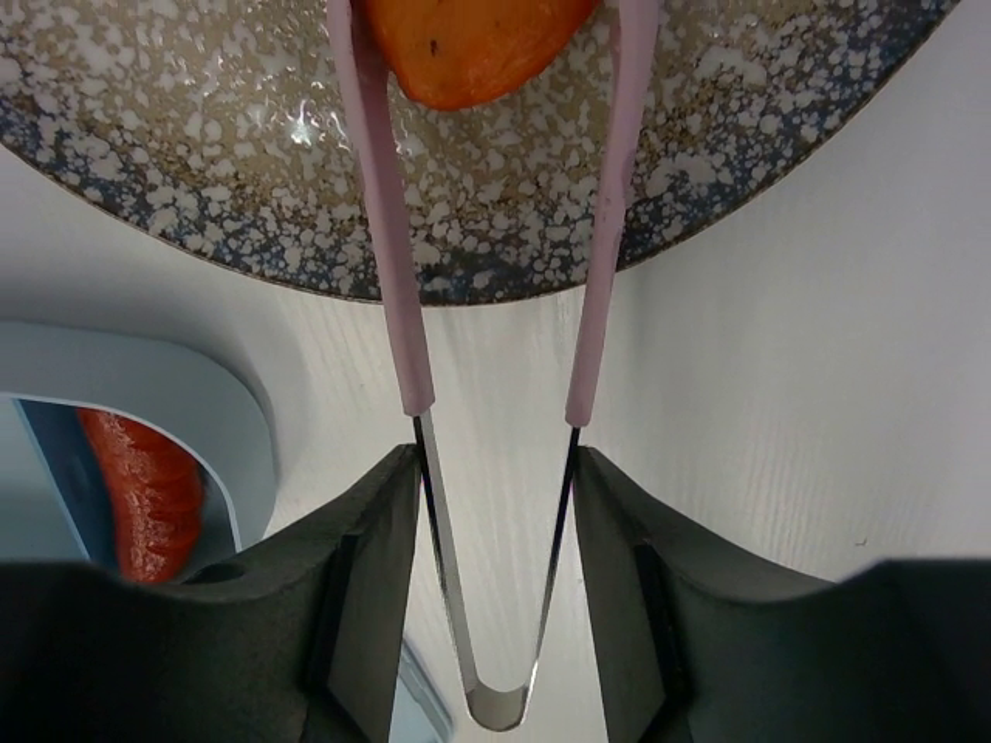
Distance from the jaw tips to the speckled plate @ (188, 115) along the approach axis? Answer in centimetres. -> 7.1 cm
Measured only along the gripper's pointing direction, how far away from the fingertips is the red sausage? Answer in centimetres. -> 2.5 cm
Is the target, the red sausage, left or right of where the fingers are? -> Left
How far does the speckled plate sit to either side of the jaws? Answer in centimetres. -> Left by 7.9 cm
